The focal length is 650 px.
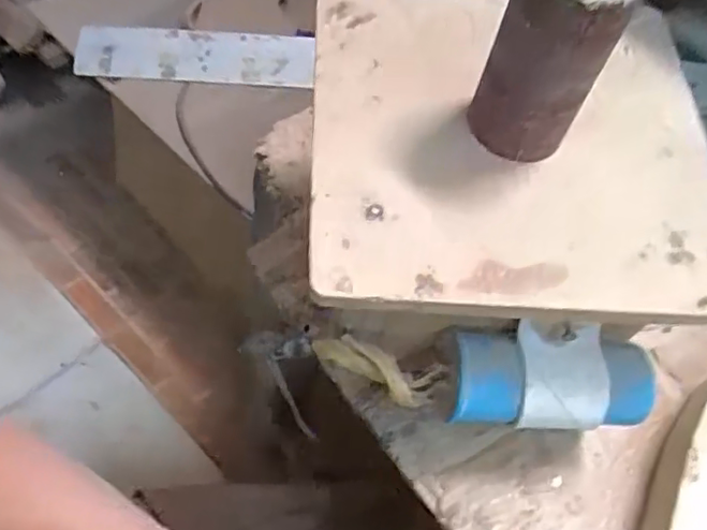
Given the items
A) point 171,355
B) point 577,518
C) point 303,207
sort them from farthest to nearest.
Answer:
point 171,355 > point 303,207 > point 577,518

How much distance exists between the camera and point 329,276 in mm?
269

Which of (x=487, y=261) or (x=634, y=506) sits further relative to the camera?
(x=634, y=506)

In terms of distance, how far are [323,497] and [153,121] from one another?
0.583 metres

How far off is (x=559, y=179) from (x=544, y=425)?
0.404 feet

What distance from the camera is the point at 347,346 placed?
33.1cm

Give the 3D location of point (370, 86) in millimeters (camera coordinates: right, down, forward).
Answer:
(8, -90, 331)

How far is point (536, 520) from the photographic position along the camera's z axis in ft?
1.170

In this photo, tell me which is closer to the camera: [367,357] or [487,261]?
[487,261]

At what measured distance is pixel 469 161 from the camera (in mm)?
309

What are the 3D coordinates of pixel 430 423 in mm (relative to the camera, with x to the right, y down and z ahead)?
(45, 93, 380)

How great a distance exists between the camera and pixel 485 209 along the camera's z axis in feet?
0.971

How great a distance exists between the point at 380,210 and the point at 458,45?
4.46 inches

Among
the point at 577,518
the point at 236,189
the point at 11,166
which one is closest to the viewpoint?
the point at 577,518

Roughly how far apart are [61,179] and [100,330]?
346 mm

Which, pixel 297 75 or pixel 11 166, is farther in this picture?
pixel 11 166

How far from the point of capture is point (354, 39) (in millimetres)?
346

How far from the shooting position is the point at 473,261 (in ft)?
0.927

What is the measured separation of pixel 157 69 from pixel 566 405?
37.3 cm

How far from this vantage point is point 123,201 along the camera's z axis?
1278 mm

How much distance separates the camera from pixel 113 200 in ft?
4.178

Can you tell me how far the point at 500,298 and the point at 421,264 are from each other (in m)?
0.037

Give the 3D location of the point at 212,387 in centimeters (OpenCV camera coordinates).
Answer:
(-24.1, 21.1, 110.5)
